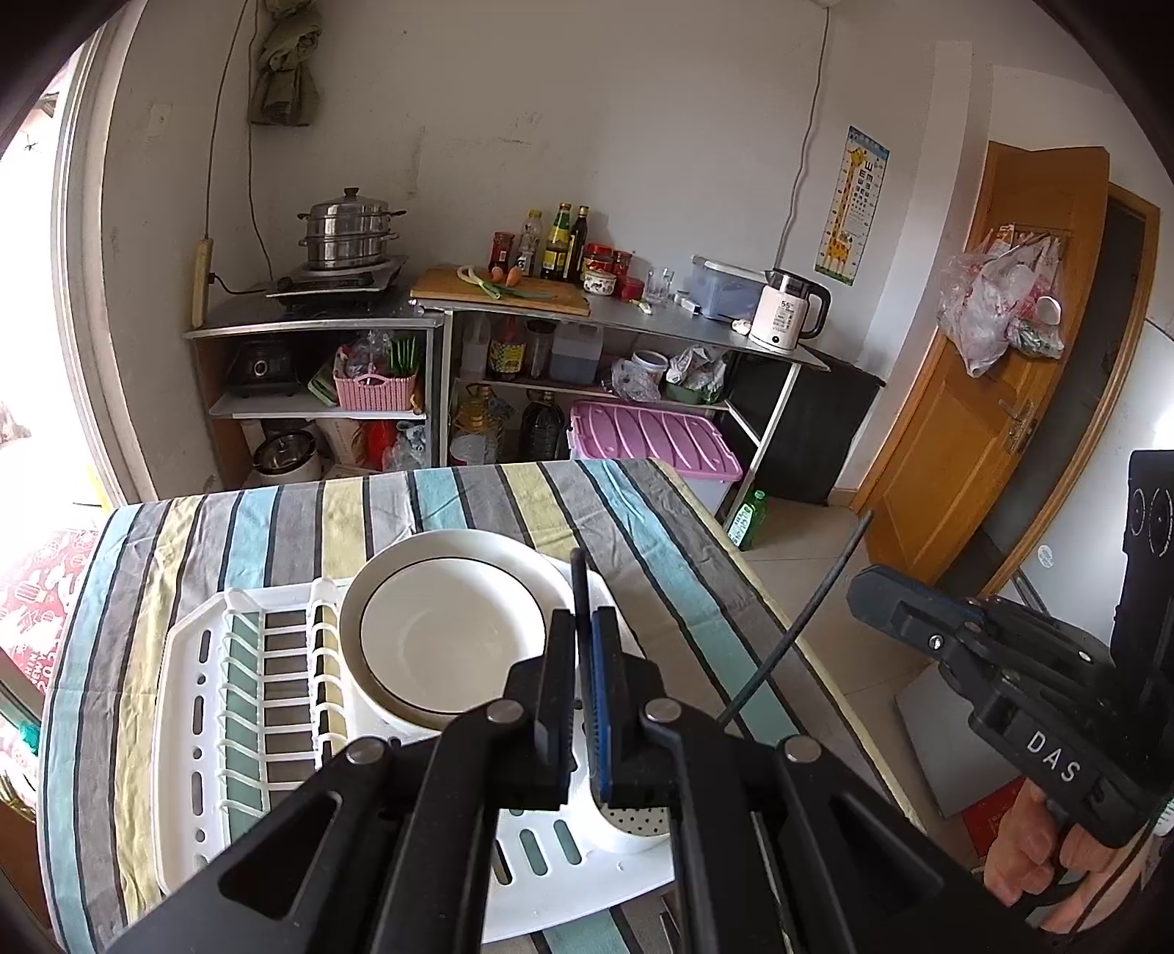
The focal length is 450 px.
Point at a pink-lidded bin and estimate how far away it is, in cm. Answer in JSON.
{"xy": [605, 432], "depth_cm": 140.9}
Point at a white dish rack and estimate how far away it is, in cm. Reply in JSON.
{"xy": [258, 697], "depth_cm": 24.7}
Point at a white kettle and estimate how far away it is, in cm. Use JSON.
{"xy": [784, 303], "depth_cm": 108.3}
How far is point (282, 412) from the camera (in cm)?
101.8
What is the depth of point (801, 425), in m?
1.686
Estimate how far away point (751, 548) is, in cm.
161.2
